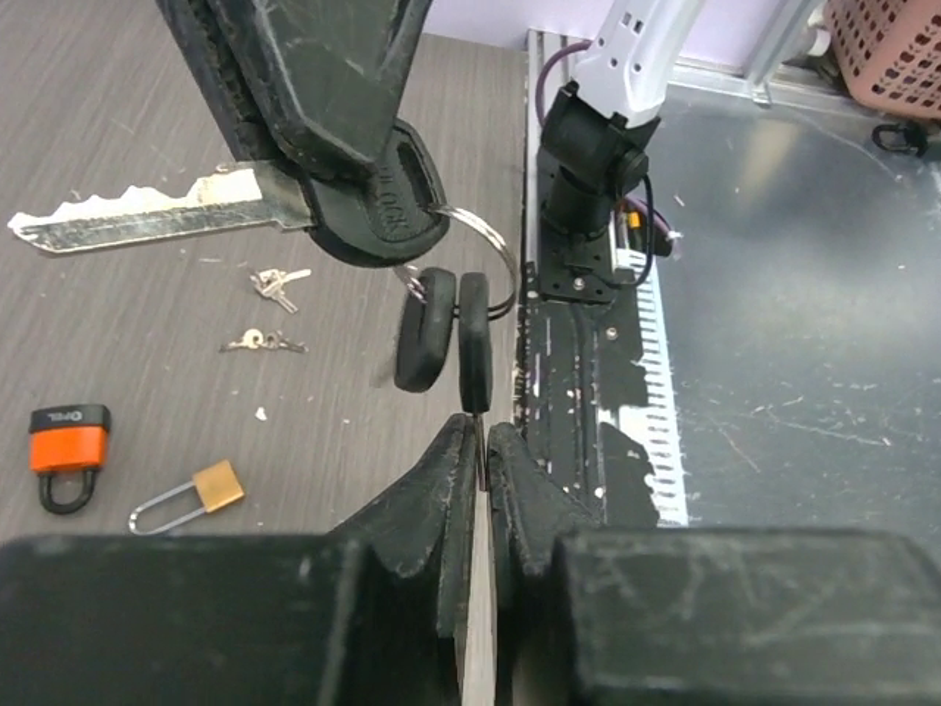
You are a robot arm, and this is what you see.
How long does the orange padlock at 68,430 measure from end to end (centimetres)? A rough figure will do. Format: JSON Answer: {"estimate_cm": 7}
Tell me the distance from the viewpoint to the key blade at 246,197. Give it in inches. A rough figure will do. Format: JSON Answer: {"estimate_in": 3}
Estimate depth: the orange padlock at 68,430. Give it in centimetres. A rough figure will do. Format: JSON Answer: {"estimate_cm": 42}
